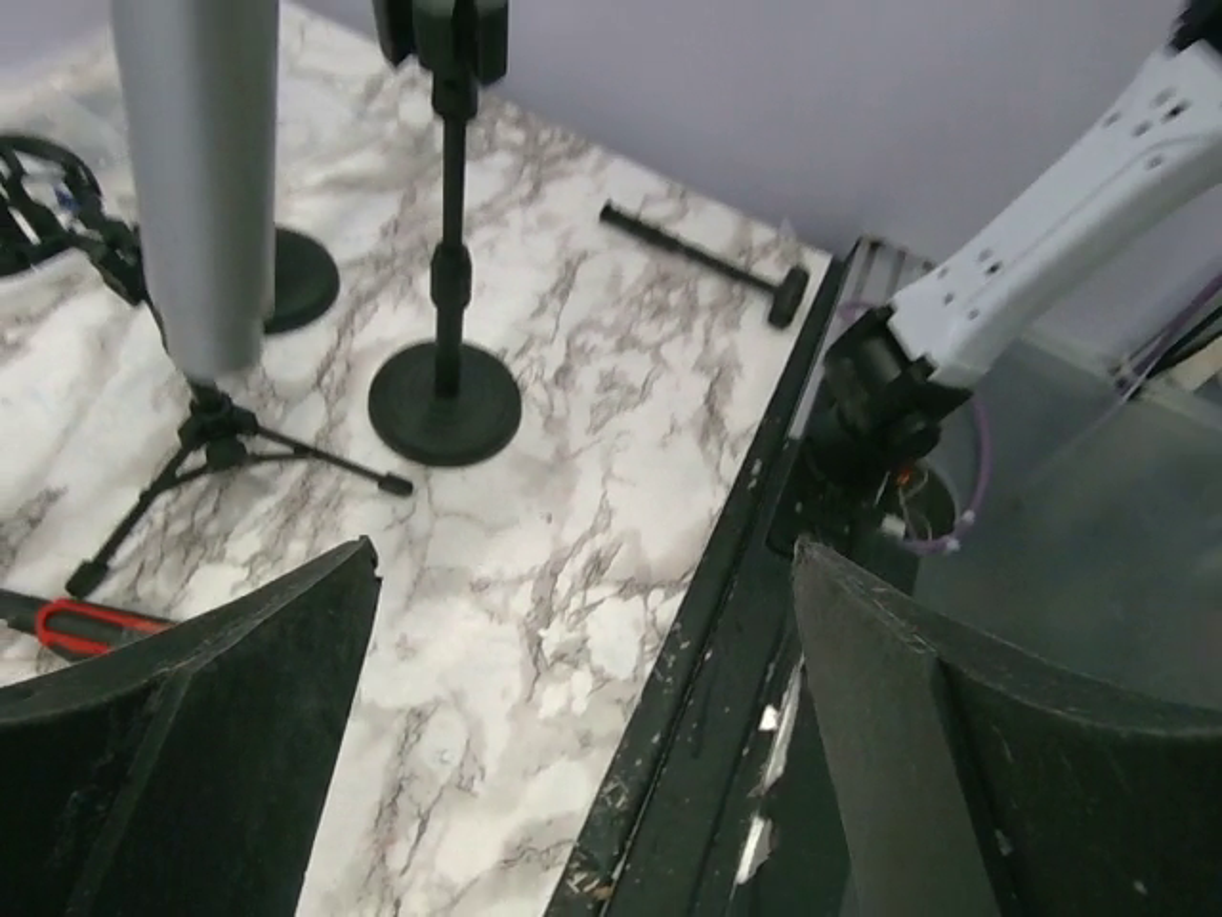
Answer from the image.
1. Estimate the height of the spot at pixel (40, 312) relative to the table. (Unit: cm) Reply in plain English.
The spot at pixel (40, 312) is 0.0 cm above the table.
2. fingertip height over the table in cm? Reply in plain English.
To bring its tips level with the table, the hand must descend 32.2 cm.
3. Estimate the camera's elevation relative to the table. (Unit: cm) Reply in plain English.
The camera is 45.6 cm above the table.
